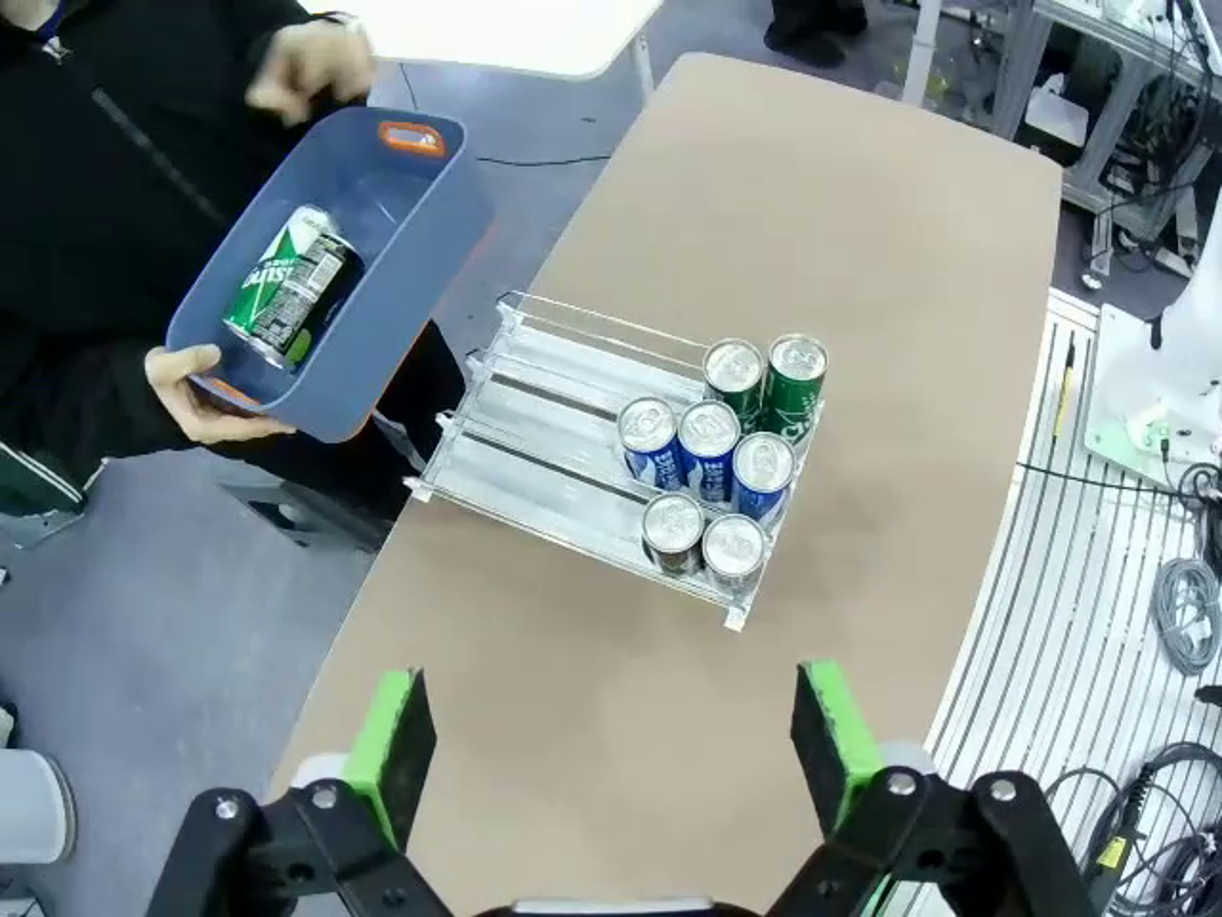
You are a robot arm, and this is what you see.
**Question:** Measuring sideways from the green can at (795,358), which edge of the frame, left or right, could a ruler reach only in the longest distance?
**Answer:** left

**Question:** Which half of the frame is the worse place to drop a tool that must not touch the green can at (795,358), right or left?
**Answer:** right

